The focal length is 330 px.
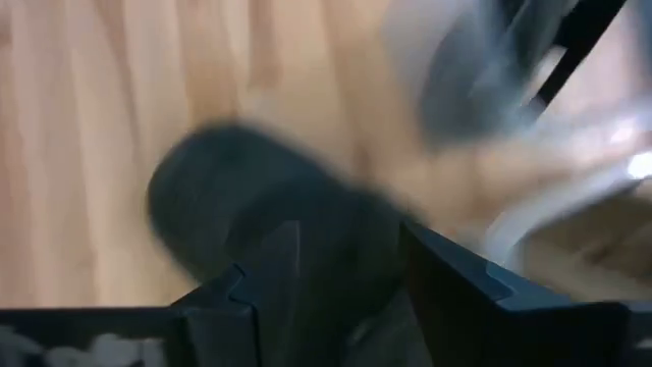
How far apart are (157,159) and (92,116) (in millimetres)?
67

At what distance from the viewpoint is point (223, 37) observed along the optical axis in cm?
31.0

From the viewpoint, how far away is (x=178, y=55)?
30.2cm

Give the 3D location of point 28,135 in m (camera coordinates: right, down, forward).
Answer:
(-0.250, -0.041, 0.276)

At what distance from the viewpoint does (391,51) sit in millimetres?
332

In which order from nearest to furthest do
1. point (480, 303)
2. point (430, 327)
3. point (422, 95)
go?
point (480, 303) → point (430, 327) → point (422, 95)

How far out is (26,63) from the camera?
11.13 inches

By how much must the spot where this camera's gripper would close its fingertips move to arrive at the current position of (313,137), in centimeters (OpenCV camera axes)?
(-2.2, -6.3, 20.0)

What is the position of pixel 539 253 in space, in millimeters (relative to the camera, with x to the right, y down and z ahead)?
(211, 68, 325)

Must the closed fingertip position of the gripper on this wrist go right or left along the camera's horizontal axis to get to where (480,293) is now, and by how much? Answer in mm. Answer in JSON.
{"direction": "right", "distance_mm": 19}

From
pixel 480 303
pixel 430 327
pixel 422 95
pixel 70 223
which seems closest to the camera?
pixel 480 303

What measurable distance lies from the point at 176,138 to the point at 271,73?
0.10 metres

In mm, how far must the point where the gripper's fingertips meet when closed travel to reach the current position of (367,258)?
108

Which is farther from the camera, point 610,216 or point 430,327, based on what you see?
point 610,216

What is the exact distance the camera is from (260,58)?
312 mm

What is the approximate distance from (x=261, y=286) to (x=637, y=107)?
1.582ft

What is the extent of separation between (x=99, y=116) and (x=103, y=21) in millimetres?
89

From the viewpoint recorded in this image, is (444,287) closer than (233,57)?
Yes

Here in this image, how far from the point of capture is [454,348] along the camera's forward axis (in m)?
0.07

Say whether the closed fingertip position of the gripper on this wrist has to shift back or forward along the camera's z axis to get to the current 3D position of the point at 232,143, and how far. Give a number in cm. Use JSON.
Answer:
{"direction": "forward", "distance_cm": 13.8}

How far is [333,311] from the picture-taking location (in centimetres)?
20.8

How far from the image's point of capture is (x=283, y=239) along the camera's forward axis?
0.286ft

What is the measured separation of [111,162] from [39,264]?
0.10 m

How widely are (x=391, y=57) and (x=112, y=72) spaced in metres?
0.26

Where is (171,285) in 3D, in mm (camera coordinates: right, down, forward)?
(-129, 85, 277)

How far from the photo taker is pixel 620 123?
361 millimetres

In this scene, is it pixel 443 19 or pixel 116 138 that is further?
pixel 443 19
